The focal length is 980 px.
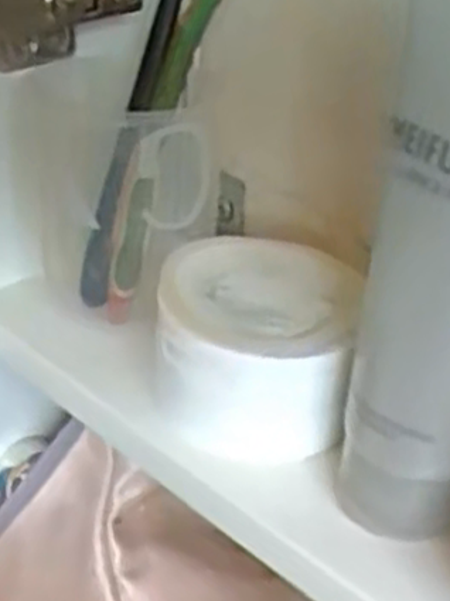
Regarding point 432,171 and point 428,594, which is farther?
point 428,594

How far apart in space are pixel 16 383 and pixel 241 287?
12.5 cm

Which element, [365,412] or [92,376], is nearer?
[365,412]

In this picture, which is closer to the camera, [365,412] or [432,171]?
[432,171]

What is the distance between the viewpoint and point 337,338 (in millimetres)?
282

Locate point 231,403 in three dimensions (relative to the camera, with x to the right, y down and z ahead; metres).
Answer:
(0.002, 0.030, 0.284)

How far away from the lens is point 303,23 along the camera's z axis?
1.117ft

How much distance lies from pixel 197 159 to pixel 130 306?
6.0cm

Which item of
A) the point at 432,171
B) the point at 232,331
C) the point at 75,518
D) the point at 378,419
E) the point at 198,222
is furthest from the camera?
the point at 75,518

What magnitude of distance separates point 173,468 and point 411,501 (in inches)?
2.95

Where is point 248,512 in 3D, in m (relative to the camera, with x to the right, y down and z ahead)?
(0.007, 0.061, 0.281)

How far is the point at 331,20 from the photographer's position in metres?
0.34

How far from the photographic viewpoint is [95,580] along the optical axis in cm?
34.4

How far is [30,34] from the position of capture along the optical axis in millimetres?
313

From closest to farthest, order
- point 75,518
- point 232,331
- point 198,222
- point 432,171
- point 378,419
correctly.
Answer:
point 432,171 < point 378,419 < point 232,331 < point 198,222 < point 75,518

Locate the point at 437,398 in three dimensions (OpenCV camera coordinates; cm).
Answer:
(5.3, 2.4, 23.9)

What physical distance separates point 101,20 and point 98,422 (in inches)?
5.15

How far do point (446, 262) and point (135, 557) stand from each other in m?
0.18

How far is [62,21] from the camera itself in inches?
12.20

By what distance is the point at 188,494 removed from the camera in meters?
0.30

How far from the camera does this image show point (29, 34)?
12.33 inches

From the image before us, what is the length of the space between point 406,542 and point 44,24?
0.19m

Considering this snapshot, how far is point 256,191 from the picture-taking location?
387 mm
